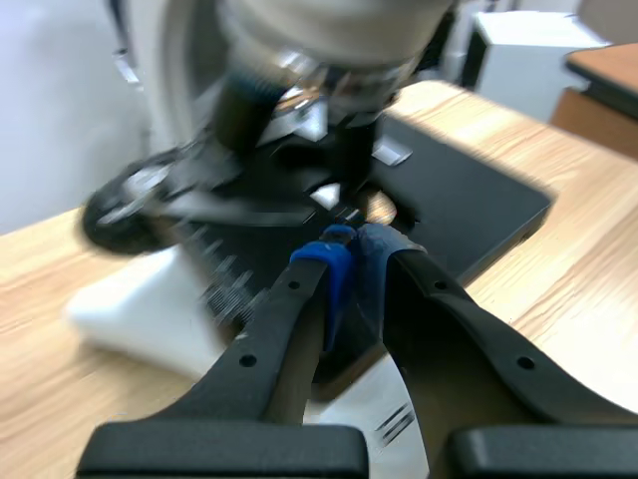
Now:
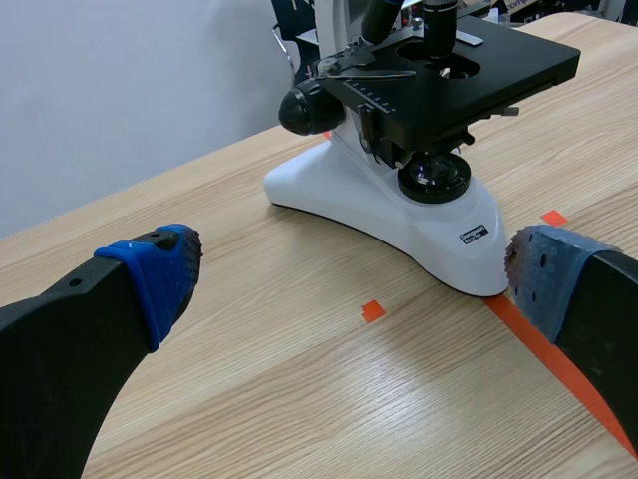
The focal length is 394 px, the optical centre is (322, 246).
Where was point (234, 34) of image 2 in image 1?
[68, 54]
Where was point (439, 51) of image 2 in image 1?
[343, 178]
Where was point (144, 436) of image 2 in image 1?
out of view
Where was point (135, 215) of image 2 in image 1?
out of view
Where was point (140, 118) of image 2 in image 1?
out of view
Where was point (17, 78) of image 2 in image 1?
out of view
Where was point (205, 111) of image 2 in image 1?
[28, 143]
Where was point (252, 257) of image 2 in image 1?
[41, 451]
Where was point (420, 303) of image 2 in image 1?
out of view
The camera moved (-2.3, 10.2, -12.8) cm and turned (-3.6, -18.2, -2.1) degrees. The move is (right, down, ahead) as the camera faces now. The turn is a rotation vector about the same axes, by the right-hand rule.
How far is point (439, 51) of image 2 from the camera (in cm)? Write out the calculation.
Match in image 1: (343, 178)
Lens distortion: small
Corrected for the turn = (343, 178) rotated by (3.6, 18.2, 2.1) degrees = (480, 149)
Shift in y = 149 − 51 = 98 px
Pixels from centre = 149 − 246 = -97 px
Depth = (focal length × move down − pixels from centre × move ahead) ÷ shift = (394 × 10.2 − (-97) × (-12.8)) ÷ 98 = (4018.8 − 1241.6) ÷ 98 = 2777.2 ÷ 98 = 28.3 cm
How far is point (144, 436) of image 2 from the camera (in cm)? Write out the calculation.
Match in image 1: out of view, so can't triangulate
Estimated depth ≈ 32.8 cm
